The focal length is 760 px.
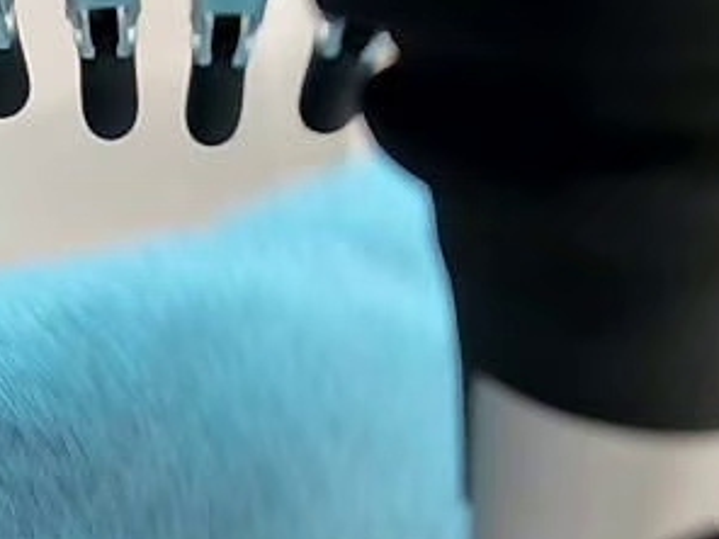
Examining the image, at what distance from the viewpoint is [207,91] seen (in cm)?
16.6

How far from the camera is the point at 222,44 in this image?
0.153 meters

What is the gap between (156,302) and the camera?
0.666 feet

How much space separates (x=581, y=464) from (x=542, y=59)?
3.4 centimetres

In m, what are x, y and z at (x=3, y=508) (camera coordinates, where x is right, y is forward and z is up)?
(-0.085, 0.171, -0.058)

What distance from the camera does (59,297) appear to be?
0.193 metres

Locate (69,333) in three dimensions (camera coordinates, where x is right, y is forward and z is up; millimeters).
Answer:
(-75, 186, -17)

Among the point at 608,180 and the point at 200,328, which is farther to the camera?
the point at 200,328

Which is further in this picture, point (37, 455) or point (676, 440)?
point (37, 455)

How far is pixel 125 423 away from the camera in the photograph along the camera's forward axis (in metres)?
0.180

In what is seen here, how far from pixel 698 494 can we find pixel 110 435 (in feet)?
0.466

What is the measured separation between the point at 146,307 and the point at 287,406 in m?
0.048

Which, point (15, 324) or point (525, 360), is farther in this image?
point (15, 324)

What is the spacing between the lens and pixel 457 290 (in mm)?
69

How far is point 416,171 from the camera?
0.219 ft

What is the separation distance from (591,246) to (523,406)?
1.7 cm

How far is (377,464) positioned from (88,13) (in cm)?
12.5

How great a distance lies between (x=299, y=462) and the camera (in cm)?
18.6

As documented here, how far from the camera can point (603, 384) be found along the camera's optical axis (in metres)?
0.065

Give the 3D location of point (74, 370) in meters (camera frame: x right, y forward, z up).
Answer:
(-0.071, 0.181, -0.026)
